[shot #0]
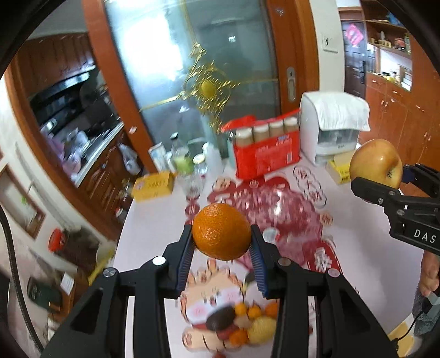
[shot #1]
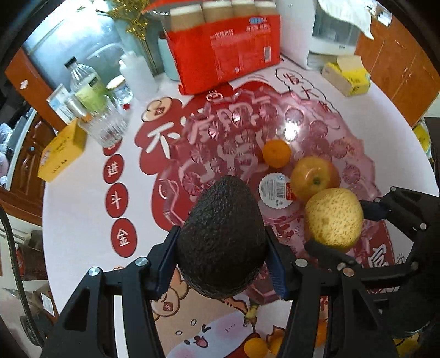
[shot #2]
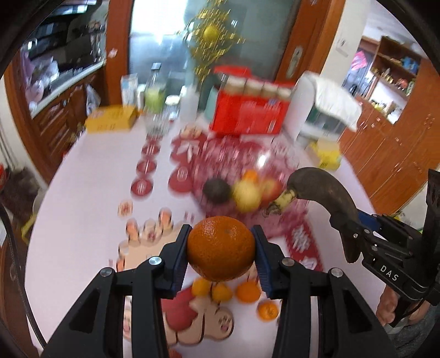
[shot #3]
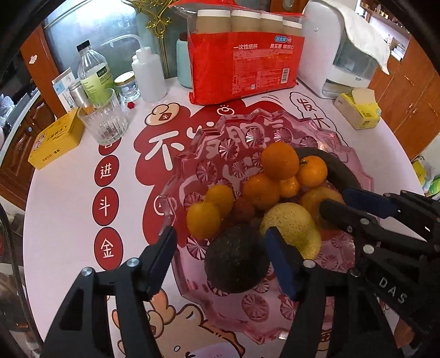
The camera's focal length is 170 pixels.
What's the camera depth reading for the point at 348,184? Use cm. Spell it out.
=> seventeen centimetres
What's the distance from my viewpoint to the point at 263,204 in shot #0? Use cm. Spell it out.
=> fifty-two centimetres
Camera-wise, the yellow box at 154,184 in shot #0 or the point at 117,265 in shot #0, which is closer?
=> the point at 117,265 in shot #0
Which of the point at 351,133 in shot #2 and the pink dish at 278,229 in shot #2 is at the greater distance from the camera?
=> the point at 351,133 in shot #2
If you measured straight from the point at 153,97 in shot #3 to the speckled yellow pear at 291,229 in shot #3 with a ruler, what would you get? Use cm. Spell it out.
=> thirty-six centimetres
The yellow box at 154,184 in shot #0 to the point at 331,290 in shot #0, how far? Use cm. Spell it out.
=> seventy-one centimetres
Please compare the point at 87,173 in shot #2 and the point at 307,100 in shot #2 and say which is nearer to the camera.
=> the point at 87,173 in shot #2
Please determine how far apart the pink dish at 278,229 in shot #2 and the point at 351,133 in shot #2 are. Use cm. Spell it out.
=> two hundred twenty-one centimetres
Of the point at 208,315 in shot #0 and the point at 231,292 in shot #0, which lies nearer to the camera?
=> the point at 208,315 in shot #0
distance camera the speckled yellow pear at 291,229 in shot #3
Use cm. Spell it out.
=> fourteen centimetres
